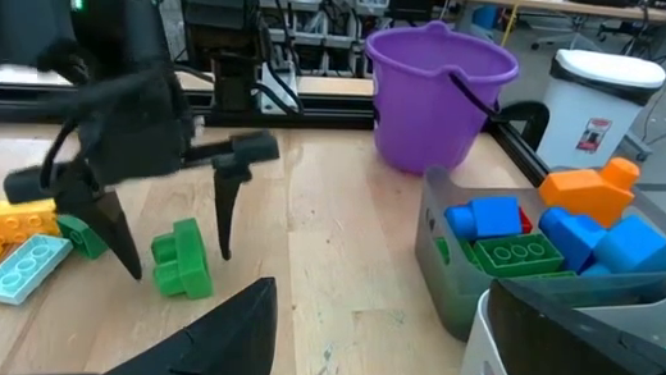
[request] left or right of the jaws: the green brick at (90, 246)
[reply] Left for the green brick at (90, 246).
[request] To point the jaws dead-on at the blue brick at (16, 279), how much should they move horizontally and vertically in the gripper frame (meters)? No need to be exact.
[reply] Aligning the claw with the blue brick at (16, 279) in the gripper's frame takes 0.26 m to the left and 0.09 m down.
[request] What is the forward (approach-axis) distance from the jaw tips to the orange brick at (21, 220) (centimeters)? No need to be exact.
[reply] About 22 cm along the axis.
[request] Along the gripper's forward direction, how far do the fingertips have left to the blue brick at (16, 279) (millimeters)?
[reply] Estimated 179 mm.
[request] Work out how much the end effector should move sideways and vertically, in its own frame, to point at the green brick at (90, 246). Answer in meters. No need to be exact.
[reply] The sideways and vertical offset from the gripper's axis to the green brick at (90, 246) is 0.22 m to the left and 0.08 m down.
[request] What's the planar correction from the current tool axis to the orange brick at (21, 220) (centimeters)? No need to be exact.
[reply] You'd move 27 cm to the left and 6 cm down.
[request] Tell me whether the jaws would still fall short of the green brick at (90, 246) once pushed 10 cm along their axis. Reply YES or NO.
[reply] YES
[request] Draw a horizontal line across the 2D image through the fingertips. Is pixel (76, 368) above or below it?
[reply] Pixel (76, 368) appears below the fingertips in the 2D image.
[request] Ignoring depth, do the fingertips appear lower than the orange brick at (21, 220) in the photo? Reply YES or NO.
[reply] YES.
